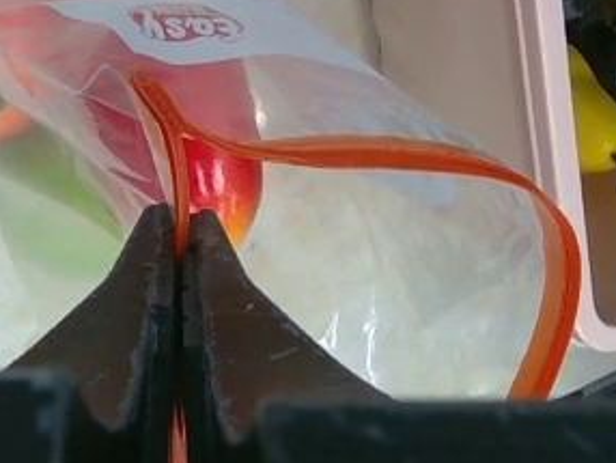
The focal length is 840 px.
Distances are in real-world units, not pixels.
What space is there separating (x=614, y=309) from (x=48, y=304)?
0.25 metres

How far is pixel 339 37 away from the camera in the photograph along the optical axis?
1.404 feet

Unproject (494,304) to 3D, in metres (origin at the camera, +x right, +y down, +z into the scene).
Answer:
(0.113, 0.043, 0.551)

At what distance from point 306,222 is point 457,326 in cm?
13.8

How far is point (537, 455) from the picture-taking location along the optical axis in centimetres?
3.5

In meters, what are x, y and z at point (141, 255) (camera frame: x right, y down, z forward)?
(-0.024, 0.003, 0.119)

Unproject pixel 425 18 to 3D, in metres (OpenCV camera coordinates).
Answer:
(0.052, -0.096, 0.381)

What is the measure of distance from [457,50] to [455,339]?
22.9 centimetres

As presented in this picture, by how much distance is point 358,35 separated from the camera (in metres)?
0.43

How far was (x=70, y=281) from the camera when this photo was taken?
0.40 meters

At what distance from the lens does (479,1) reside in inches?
13.00

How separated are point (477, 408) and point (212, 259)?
0.09 meters

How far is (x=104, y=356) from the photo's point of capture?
0.09 meters

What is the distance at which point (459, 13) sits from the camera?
350mm

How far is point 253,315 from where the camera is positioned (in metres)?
0.10

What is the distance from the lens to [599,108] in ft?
1.41
